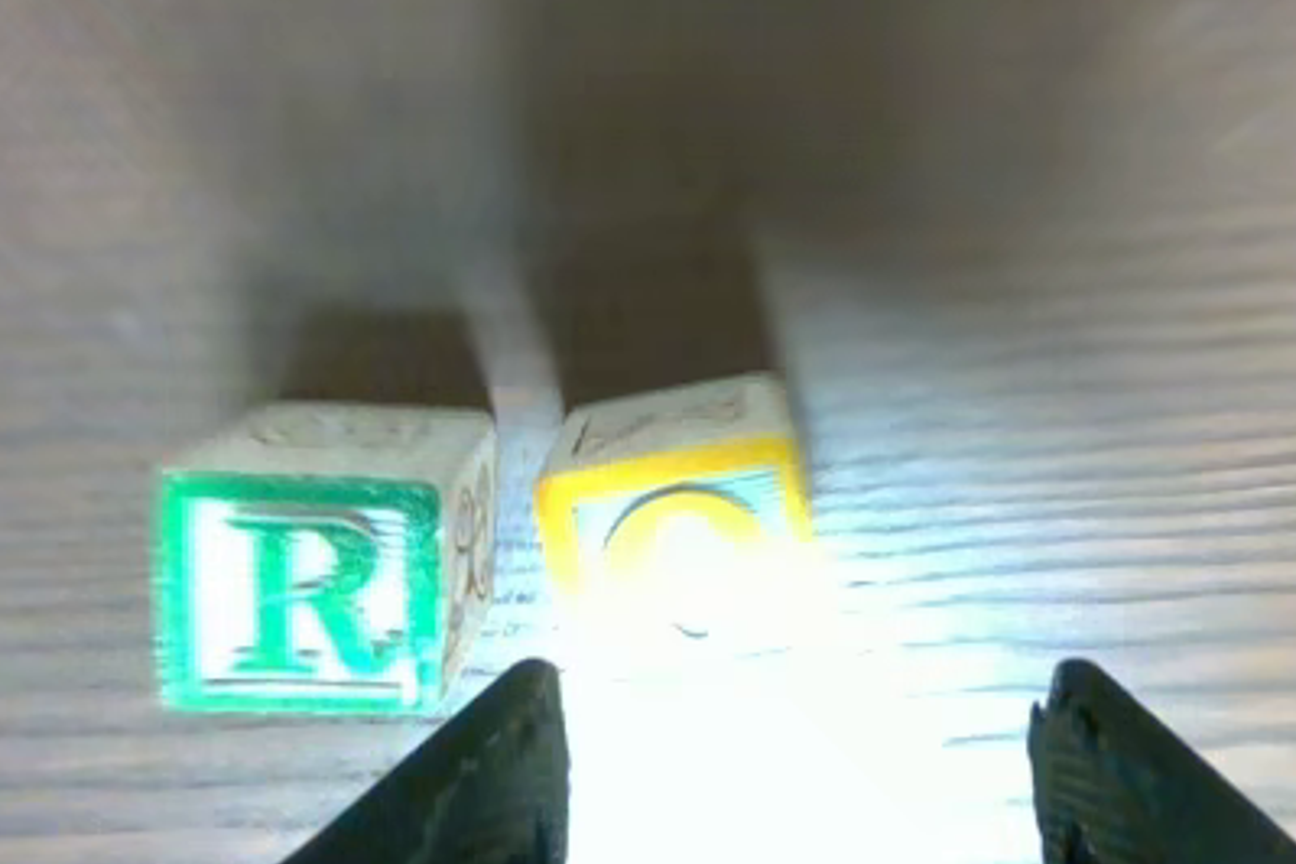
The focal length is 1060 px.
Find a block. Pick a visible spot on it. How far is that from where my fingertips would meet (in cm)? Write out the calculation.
Where the fingertips would meet: pixel (783, 722), depth ≈ 9.5 cm
Block: pixel (326, 557), depth ≈ 11.3 cm
Forward = object depth - fingertip depth = 11.3 - 9.5 = 1.8 cm
Right of the fingertips ≈ -4.9 cm
Down from the fingertips ≈ -1.1 cm
Distance = √(forward² + right² + down²) = √(1.8² + (-4.9)² + (-1.1)²) = 5.3 cm
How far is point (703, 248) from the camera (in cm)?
14.0
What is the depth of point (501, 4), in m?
0.133
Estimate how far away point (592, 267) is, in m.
0.140
